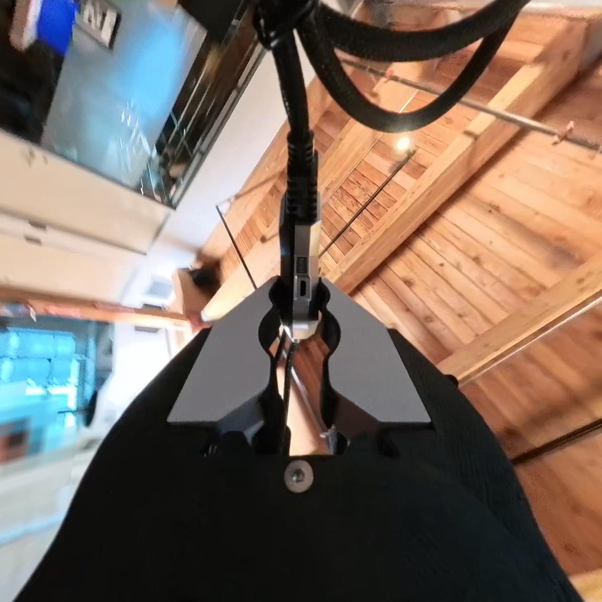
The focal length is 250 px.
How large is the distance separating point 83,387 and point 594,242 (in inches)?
276.98

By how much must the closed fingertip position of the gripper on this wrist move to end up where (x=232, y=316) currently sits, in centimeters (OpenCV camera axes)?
(-2.7, 2.0, -5.2)

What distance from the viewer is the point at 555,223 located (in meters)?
1.808

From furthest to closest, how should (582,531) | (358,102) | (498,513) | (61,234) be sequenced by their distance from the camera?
1. (61,234)
2. (582,531)
3. (358,102)
4. (498,513)

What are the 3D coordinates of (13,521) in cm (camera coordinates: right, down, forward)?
(-422.8, 324.4, 372.0)

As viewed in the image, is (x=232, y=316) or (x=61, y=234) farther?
(x=61, y=234)

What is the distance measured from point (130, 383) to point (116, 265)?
200.6 cm

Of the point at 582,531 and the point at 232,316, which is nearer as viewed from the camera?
the point at 232,316

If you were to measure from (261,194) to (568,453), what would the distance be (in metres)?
4.393

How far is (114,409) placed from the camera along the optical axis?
180.13 inches

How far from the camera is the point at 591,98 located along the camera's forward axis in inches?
71.28

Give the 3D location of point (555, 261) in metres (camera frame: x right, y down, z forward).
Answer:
(1.792, -0.281, 1.777)

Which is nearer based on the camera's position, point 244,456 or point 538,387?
point 244,456

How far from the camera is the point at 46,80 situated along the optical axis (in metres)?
2.505

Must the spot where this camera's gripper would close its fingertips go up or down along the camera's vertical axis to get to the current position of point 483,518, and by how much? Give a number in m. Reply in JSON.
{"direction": "down", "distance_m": 0.052}

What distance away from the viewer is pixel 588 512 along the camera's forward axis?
1.459 metres

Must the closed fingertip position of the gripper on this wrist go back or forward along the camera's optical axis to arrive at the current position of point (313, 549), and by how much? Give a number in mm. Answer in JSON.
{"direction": "back", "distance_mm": 112}

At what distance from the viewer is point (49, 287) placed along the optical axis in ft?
12.822

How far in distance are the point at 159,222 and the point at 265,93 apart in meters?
2.360

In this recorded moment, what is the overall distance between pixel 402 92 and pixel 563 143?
62.53 inches

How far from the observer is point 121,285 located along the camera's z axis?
173.04 inches

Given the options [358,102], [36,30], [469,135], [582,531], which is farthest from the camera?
[469,135]

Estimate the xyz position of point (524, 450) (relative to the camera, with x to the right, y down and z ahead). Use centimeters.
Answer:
(149.4, 100.0, 168.7)

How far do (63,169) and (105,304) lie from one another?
166.5cm

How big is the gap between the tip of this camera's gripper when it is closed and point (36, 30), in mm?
1957

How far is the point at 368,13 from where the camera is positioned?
3.076m

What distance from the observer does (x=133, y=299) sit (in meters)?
4.677
